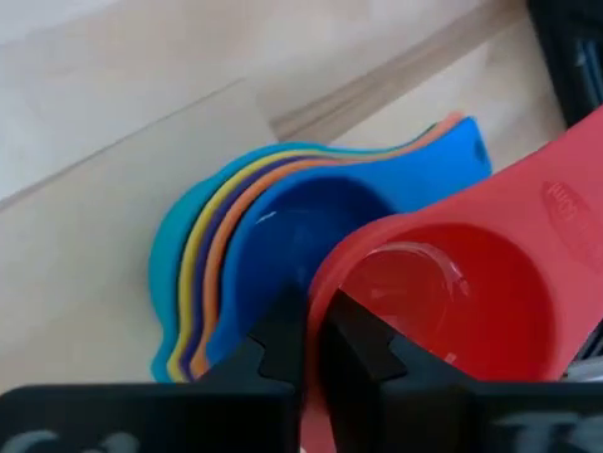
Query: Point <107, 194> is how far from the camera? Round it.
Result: Around 14 cm
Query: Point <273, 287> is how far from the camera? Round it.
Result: Around 11 cm
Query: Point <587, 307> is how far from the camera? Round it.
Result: Around 10 cm
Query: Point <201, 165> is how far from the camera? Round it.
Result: Around 16 cm
